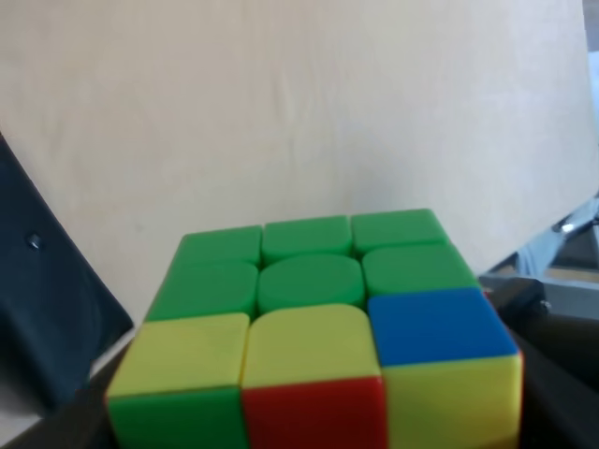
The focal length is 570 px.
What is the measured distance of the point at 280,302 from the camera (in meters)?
0.094

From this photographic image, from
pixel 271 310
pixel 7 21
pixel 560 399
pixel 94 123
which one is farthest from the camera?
pixel 94 123

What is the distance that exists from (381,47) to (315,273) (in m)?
0.421

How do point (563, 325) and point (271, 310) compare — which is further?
point (563, 325)

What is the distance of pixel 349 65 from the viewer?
0.465 metres

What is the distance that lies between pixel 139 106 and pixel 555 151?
1.638 ft

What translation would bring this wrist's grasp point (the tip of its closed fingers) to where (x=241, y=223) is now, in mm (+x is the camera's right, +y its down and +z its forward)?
(-48, -30, 289)

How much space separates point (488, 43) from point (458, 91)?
0.069m

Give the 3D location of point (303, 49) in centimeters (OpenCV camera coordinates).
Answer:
(0.1, -13.4, 43.6)

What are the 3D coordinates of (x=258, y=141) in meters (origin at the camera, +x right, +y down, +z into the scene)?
(-0.032, -0.061, 0.415)

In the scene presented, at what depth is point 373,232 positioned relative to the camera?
0.115m

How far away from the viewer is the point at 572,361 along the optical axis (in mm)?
461

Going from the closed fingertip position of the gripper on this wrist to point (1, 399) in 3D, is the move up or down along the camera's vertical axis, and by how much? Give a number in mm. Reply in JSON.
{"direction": "down", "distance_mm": 69}

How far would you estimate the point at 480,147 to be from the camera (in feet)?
1.895

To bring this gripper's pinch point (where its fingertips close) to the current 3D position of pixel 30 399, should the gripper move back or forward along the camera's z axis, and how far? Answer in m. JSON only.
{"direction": "forward", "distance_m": 0.189}

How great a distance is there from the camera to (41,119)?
0.324 metres

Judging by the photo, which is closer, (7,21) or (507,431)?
(507,431)

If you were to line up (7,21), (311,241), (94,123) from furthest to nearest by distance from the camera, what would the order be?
(94,123) > (7,21) > (311,241)

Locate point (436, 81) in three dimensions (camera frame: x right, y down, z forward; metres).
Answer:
(0.124, -0.133, 0.532)

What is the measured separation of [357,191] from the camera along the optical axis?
0.477 metres

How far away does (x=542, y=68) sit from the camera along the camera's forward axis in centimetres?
63.9

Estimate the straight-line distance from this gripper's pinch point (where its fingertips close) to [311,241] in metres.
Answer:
0.025

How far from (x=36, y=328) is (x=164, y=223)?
0.104 m

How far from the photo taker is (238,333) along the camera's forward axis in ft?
0.285

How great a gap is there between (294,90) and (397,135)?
116 millimetres

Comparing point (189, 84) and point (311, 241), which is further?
point (189, 84)

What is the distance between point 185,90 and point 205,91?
0.047 feet
